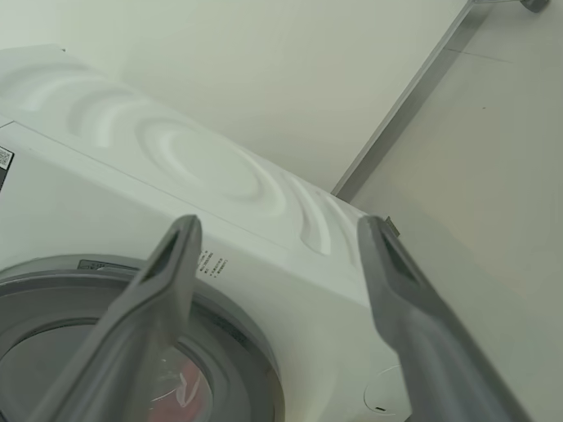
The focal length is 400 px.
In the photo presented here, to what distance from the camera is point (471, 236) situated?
2.160 ft

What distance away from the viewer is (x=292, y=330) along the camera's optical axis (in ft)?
1.672

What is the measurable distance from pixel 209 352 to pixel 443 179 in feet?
1.816

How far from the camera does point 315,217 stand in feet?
2.295

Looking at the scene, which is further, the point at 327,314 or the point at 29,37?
the point at 29,37

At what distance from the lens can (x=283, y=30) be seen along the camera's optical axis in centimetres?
87.8

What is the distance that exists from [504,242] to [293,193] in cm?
34.8

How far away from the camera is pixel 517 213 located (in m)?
0.600

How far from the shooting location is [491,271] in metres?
0.591

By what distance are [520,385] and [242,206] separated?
0.407 metres

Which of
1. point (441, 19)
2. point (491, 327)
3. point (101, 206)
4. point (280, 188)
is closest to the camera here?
point (101, 206)

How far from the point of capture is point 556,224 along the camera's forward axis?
0.537m

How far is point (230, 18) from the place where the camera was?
2.820 ft

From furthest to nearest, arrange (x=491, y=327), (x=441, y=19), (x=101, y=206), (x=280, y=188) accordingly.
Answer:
(x=441, y=19) > (x=280, y=188) > (x=491, y=327) > (x=101, y=206)

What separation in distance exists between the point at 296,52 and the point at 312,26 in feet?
0.206

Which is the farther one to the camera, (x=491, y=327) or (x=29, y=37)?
(x=29, y=37)

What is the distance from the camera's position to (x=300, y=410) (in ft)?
1.864

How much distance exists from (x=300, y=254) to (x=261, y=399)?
0.197 m

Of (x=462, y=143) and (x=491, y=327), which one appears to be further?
(x=462, y=143)

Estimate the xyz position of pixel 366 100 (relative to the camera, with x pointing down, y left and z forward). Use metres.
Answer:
(-0.259, -0.195, 0.953)

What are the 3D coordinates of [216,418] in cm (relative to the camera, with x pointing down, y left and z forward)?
(29.1, 9.2, 54.7)

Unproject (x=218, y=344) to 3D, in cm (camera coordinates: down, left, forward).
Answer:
(15.9, 7.7, 47.2)

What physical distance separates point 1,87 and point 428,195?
0.719m
